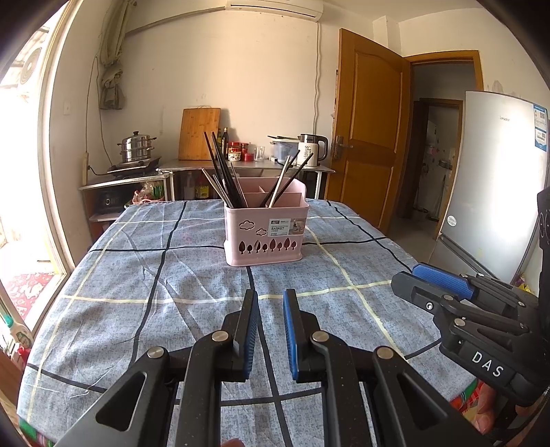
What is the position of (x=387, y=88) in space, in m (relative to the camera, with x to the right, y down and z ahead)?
(0.969, -1.279, 1.231)

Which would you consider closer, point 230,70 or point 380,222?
point 230,70

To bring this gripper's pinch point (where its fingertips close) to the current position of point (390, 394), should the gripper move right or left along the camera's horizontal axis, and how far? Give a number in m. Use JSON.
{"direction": "right", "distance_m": 0.037}

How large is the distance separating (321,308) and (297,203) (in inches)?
8.07

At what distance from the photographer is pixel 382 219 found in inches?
73.12

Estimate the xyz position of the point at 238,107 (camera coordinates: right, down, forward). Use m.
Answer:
(-0.282, -1.084, 1.465)

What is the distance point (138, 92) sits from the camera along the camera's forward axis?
116.4cm

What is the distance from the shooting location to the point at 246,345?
0.08 metres

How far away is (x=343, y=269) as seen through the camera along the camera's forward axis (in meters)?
0.39

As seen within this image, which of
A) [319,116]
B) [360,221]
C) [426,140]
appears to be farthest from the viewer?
[426,140]

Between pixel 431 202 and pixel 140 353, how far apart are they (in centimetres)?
423.4

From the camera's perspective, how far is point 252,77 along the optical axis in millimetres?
1354

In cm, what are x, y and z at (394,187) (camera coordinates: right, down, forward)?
(114.7, -50.3, 171.0)

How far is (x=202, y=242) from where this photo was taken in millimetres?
436

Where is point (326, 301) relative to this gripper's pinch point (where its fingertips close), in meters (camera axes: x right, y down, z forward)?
(0.083, 0.058, 0.180)

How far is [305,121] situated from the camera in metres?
1.62

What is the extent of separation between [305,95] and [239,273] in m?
1.78

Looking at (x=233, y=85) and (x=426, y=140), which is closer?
(x=233, y=85)

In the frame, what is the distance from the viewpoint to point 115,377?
153mm

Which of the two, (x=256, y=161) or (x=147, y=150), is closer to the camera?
(x=147, y=150)

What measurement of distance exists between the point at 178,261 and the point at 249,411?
0.29 meters

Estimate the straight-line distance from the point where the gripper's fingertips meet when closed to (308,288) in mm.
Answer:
219

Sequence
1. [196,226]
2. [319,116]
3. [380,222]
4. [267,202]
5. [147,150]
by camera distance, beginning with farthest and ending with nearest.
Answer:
[380,222]
[319,116]
[147,150]
[196,226]
[267,202]

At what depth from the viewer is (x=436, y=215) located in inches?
122.19

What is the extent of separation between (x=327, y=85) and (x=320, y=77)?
0.331 feet

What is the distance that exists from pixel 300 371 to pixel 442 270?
14.7 centimetres

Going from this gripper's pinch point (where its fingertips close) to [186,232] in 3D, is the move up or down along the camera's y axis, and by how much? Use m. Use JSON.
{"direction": "up", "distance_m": 0.054}
